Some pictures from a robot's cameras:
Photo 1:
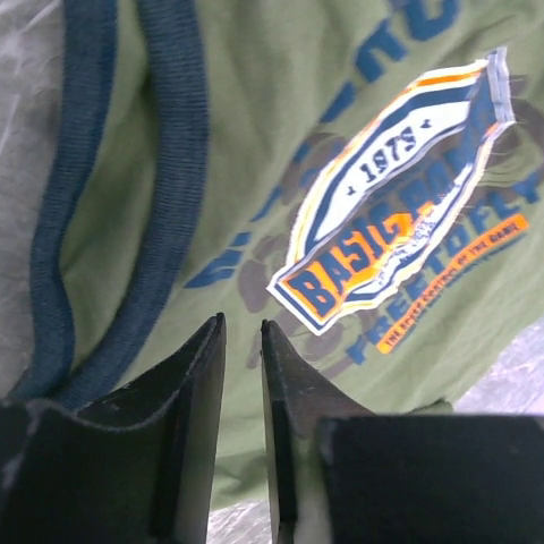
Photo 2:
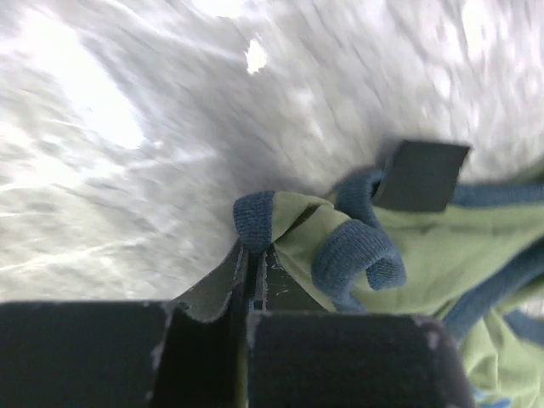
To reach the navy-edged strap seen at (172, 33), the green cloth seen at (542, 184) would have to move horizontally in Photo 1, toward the left.
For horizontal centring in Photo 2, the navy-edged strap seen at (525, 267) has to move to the left.
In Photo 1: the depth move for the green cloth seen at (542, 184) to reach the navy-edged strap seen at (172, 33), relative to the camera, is closer
